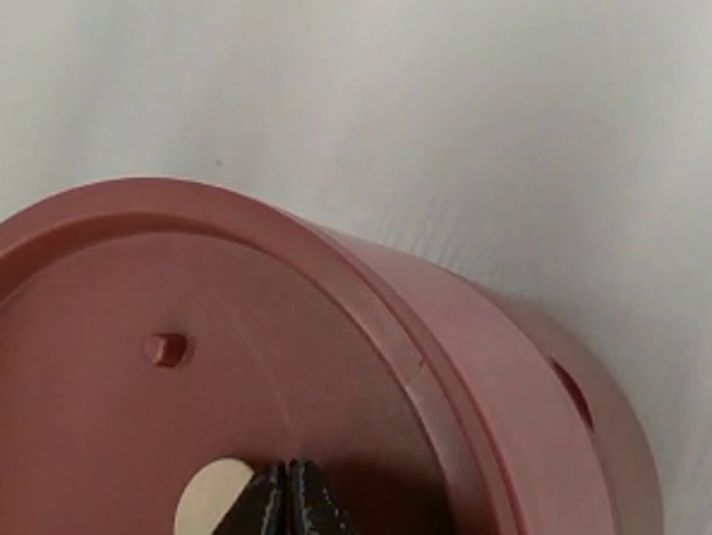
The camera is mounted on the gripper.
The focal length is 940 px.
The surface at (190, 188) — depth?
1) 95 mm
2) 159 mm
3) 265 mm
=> 2
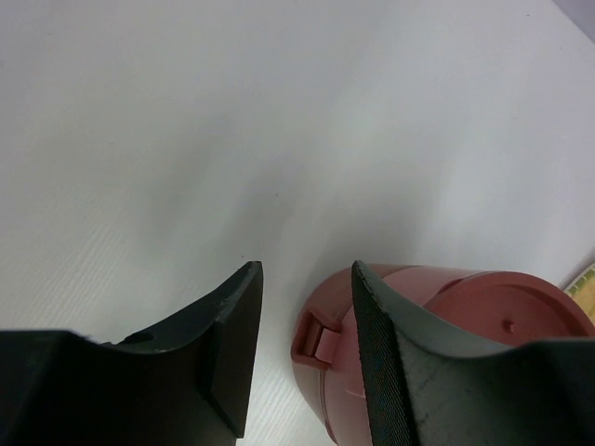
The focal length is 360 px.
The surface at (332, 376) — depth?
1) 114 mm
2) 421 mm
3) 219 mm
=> 3
